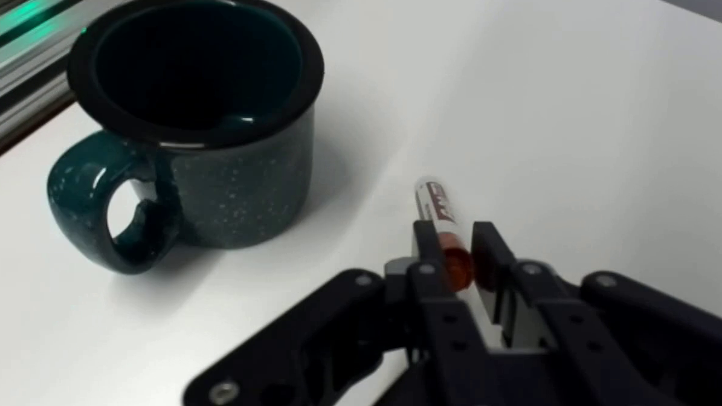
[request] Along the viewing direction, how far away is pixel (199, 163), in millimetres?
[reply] 174 mm
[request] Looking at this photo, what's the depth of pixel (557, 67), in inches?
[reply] 14.6 in
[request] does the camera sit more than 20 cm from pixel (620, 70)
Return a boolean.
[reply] true
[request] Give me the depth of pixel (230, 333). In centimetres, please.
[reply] 21.8 cm
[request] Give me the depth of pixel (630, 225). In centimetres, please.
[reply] 28.5 cm
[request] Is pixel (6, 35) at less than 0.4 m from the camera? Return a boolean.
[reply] true
